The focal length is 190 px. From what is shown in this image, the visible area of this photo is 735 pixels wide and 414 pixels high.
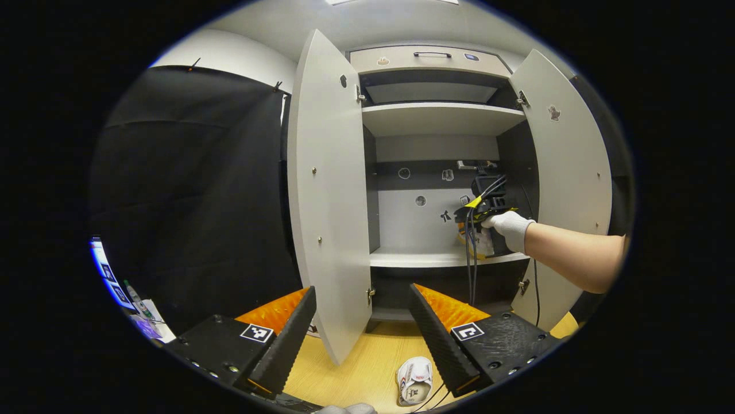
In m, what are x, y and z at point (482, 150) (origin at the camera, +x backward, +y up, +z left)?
(-0.570, 0.257, -0.444)

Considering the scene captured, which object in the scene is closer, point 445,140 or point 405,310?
point 405,310

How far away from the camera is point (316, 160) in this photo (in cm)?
21.8

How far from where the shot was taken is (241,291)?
2.271 ft

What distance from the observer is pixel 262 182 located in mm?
837

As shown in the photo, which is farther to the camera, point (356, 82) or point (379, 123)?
point (379, 123)

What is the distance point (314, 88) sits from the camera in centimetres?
19.9

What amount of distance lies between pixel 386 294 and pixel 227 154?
0.950m

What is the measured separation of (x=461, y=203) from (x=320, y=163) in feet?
1.887

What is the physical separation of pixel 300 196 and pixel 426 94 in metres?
0.625

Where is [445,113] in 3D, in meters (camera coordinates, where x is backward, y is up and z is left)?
(-0.404, 0.297, -0.217)

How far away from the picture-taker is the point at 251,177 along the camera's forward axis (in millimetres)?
772

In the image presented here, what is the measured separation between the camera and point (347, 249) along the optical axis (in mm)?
317

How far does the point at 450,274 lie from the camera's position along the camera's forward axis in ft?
2.060

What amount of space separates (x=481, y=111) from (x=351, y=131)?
0.357 metres

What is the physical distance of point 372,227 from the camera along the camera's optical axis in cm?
57.7

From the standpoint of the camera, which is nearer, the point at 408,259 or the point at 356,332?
the point at 356,332
